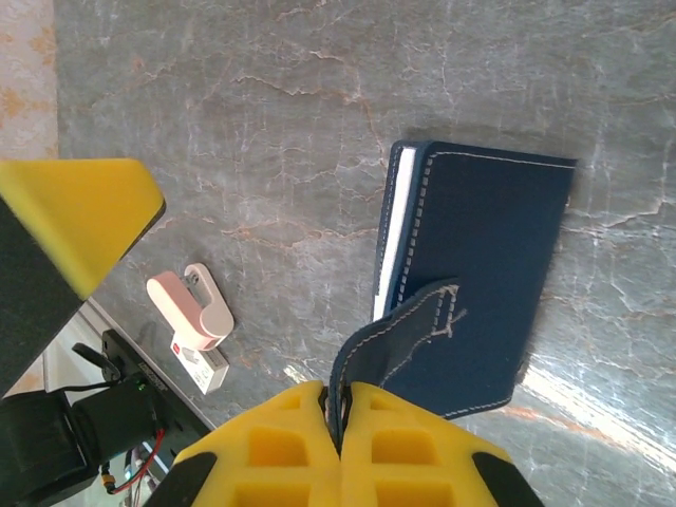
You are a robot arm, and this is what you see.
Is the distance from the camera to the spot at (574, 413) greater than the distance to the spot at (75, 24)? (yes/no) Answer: No
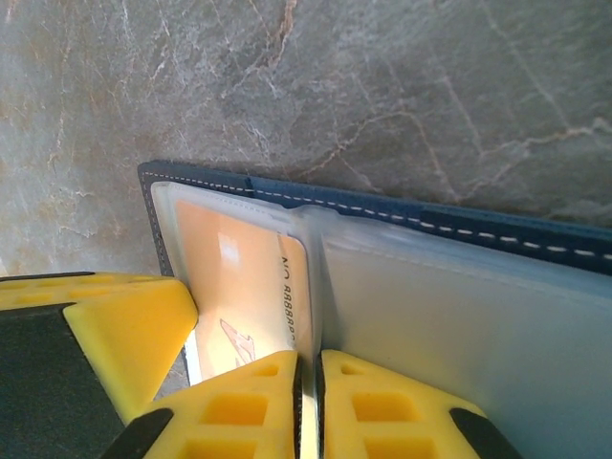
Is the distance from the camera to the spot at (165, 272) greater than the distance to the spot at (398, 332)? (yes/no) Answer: Yes
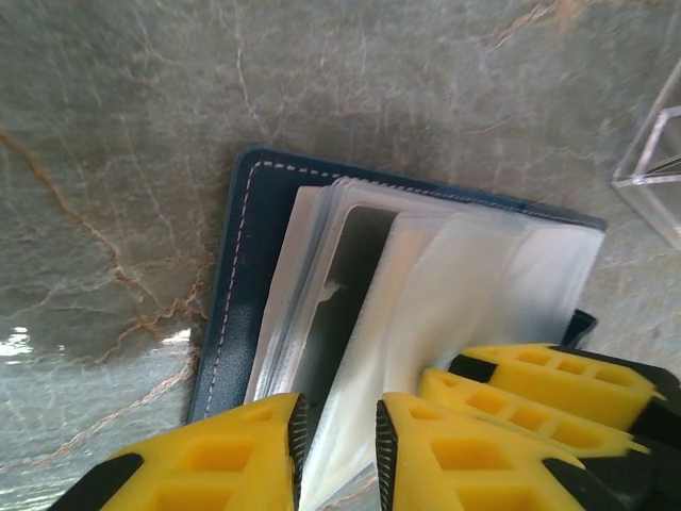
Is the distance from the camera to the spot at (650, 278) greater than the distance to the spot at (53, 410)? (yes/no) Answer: Yes
